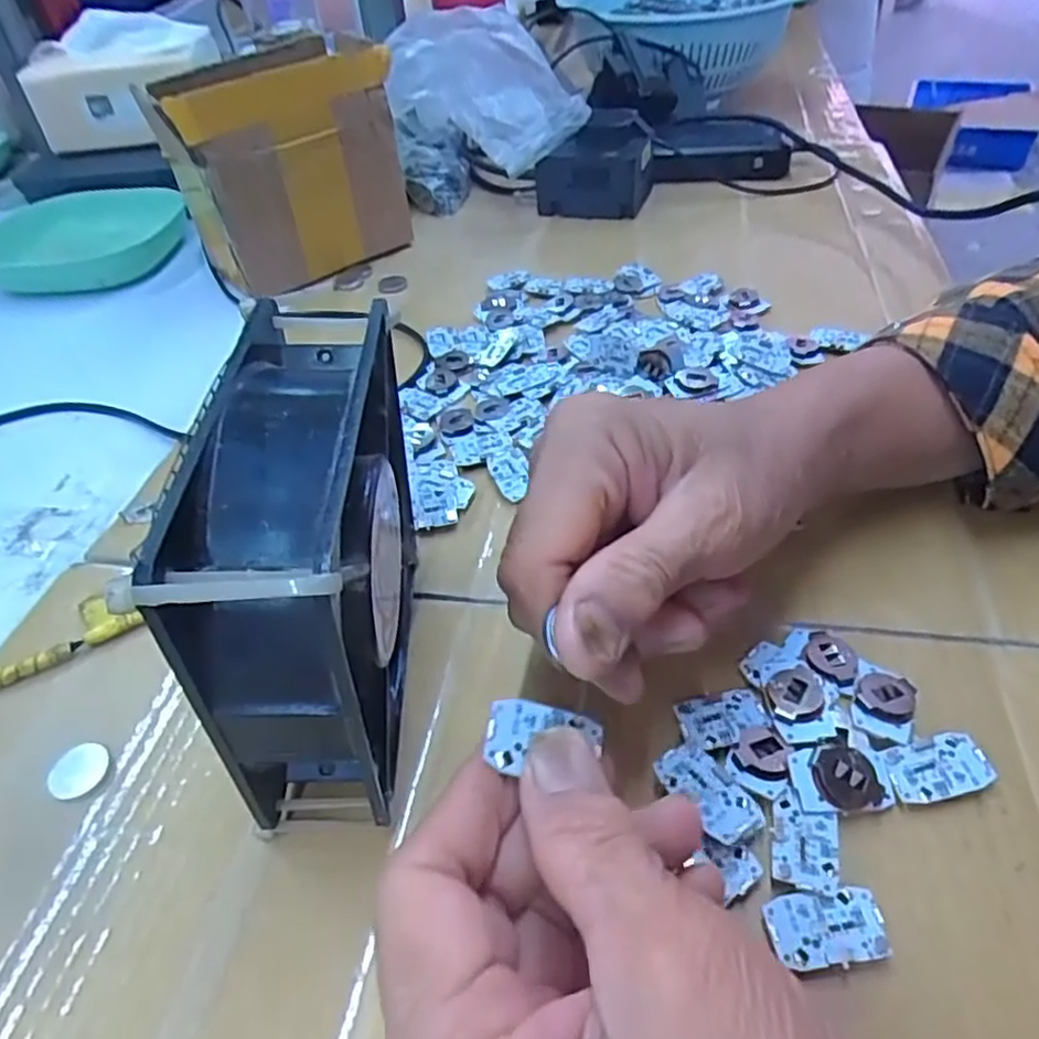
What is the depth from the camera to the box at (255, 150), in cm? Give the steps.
Edges: (149, 125), (389, 50)
True span across the line of sight ~ 16.6 cm
Span in the image = sqrt((389 - 149)**2 + (125 - 50)**2) = 251 px
Focal length ~ 720 px
Depth = focal length * true span / span in the image = 720 * 16.6 / 251 = 47.6 cm
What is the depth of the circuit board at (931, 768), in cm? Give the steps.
Edges: (891, 784), (986, 756)
True span across the line of sight ~ 3.0 cm
Span in the image = sqrt((986 - 891)**2 + (784 - 756)**2) = 99 px
Depth = focal length * true span / span in the image = 720 * 3.0 / 99 = 21.8 cm
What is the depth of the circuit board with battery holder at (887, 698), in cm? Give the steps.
Edges: (880, 667), (880, 740)
True span across the line of sight ~ 2.4 cm
Span in the image = 740 - 667 = 73 px
Depth = focal length * true span / span in the image = 720 * 2.4 / 73 = 23.7 cm
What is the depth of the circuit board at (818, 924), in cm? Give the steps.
Edges: (768, 936), (885, 923)
True span across the line of sight ~ 3.1 cm
Span in the image = sqrt((885 - 768)**2 + (936 - 923)**2) = 118 px
Depth = focal length * true span / span in the image = 720 * 3.1 / 118 = 18.9 cm
